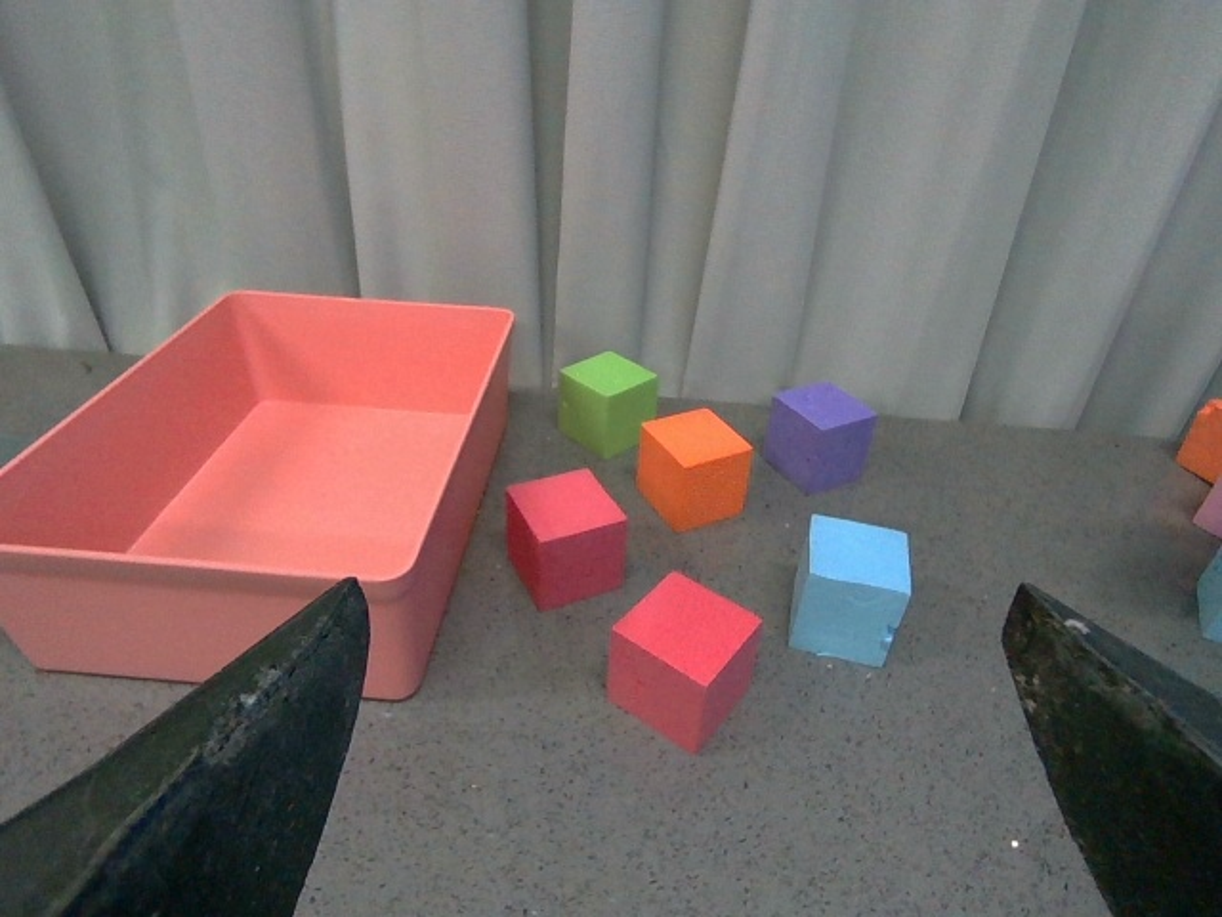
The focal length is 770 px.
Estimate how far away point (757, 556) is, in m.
0.54
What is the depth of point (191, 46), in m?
0.58
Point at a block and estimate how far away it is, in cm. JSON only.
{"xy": [684, 648], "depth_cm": 39.3}
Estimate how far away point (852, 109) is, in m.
0.59
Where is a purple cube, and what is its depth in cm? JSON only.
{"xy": [821, 430], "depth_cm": 58.1}
